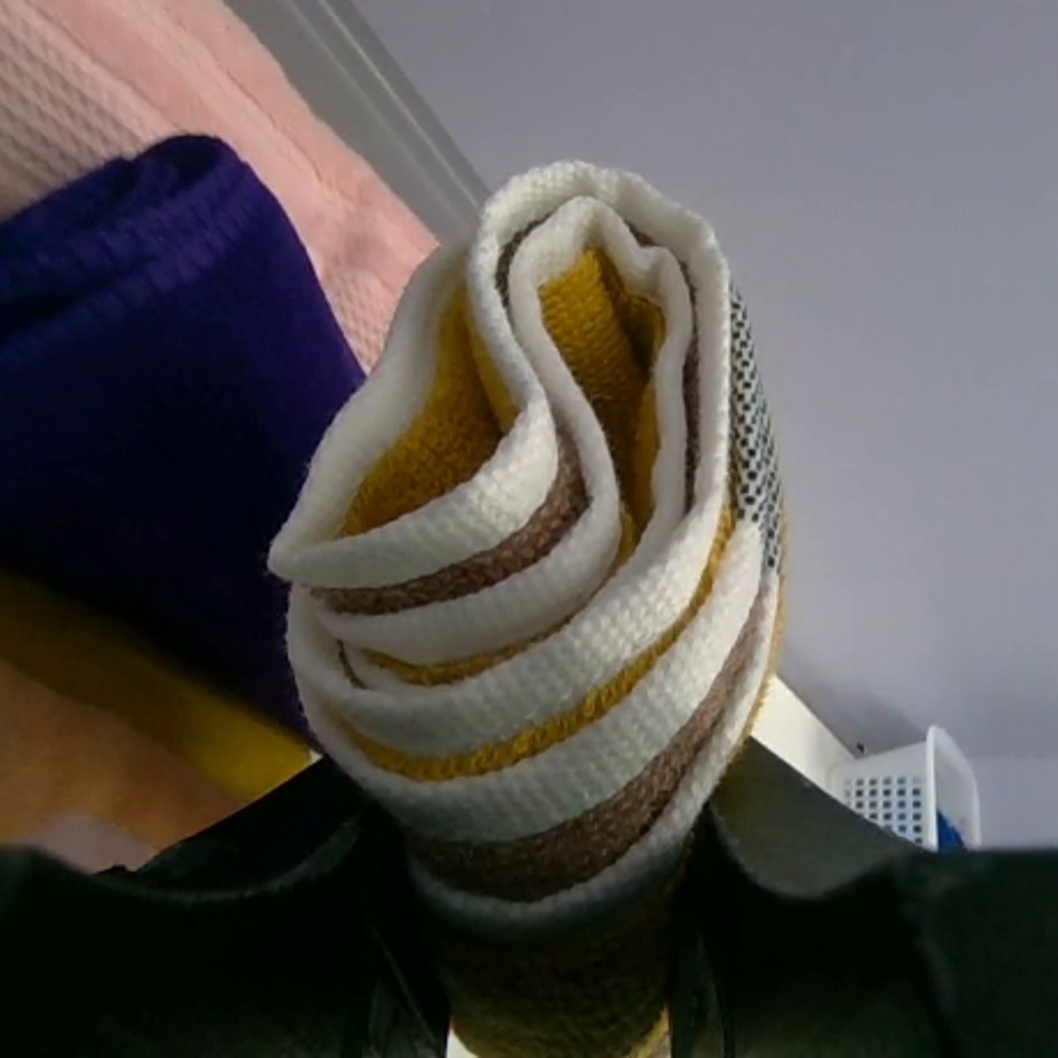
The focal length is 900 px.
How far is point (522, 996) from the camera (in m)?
0.091
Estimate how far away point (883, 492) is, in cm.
51.3
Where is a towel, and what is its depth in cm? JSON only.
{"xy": [526, 549], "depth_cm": 7.6}
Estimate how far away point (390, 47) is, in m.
0.304
